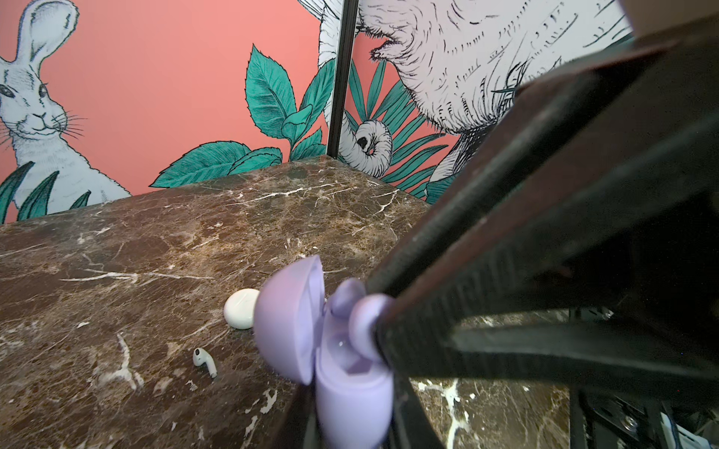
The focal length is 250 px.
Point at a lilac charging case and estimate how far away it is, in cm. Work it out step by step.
Pixel: (303, 329)
Edge pixels: (261, 354), (376, 351)
Apparent size = sqrt((376 - 261)^2 + (354 - 351)^2) = 115 px
Physical size ≈ 3.0 cm
Depth = focal length * physical size / apparent size = 250 * 3.0 / 115 = 6.5 cm
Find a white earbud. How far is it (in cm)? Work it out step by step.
Pixel: (200, 357)
Edge pixels: (193, 353), (216, 369)
Apparent size = sqrt((216 - 193)^2 + (369 - 353)^2) = 28 px
Physical size ≈ 2.7 cm
Depth = focal length * physical size / apparent size = 250 * 2.7 / 28 = 24.1 cm
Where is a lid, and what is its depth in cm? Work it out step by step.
Pixel: (290, 300)
Edge pixels: (254, 314), (321, 321)
Apparent size = sqrt((321 - 254)^2 + (321 - 314)^2) = 67 px
Physical size ≈ 2.0 cm
Depth = focal length * physical size / apparent size = 250 * 2.0 / 67 = 7.5 cm
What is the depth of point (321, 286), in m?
0.090
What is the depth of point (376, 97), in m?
0.776
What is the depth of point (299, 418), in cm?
6.6
